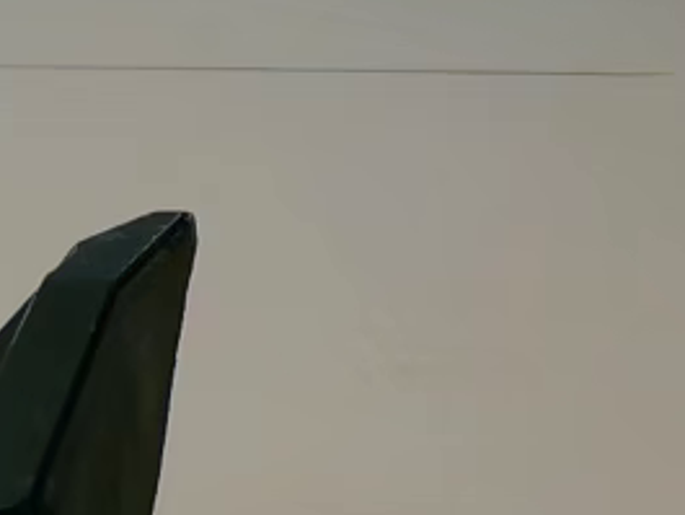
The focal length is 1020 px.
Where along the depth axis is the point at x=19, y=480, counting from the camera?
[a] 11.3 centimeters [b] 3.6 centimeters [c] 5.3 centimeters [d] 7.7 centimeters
[d]
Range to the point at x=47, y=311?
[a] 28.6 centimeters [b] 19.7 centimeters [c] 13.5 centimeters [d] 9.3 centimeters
[d]
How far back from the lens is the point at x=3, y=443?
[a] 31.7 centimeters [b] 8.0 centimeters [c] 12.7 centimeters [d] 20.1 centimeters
[b]
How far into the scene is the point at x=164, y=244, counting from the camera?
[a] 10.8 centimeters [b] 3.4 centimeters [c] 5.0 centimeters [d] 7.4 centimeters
[a]
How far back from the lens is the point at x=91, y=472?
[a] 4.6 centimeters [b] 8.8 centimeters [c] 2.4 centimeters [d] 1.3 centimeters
[b]
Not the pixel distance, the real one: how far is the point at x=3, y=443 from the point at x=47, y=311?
1.5 centimeters
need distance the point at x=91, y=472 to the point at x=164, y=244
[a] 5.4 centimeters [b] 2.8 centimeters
[b]
